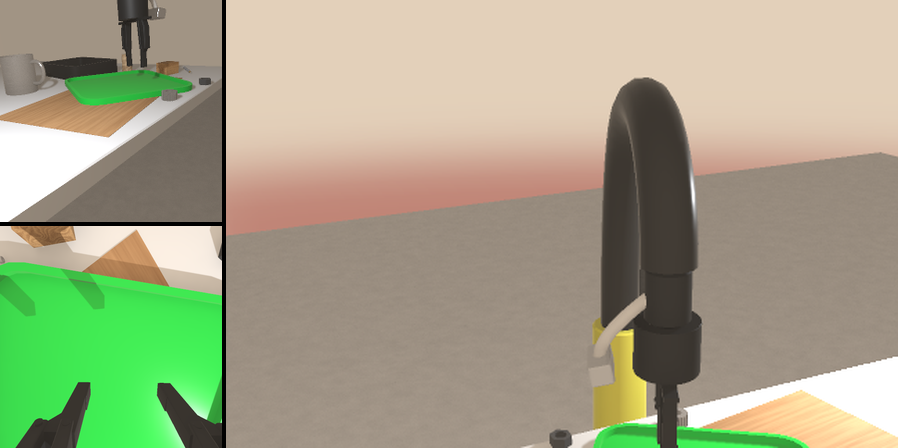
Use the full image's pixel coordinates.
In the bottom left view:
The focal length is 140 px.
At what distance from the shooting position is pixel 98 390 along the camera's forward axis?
6.76 inches

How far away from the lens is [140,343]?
0.532ft

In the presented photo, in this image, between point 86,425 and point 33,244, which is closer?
point 33,244

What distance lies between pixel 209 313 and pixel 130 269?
0.097 meters

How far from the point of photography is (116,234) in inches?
5.58

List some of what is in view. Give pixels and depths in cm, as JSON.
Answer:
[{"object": "tray", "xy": [105, 348], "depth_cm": 16.2}]

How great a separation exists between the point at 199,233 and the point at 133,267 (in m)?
0.071

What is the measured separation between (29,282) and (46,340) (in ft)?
0.200

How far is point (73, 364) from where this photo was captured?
0.536 ft

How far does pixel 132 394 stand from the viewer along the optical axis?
175 millimetres

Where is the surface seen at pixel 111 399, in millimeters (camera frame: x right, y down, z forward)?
(1, 76, 175)

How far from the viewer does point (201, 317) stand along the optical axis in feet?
0.523

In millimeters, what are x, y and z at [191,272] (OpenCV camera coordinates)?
(84, -67, 153)

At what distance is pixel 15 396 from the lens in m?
0.169

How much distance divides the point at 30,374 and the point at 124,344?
0.370 feet

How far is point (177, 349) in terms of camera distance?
0.544 feet
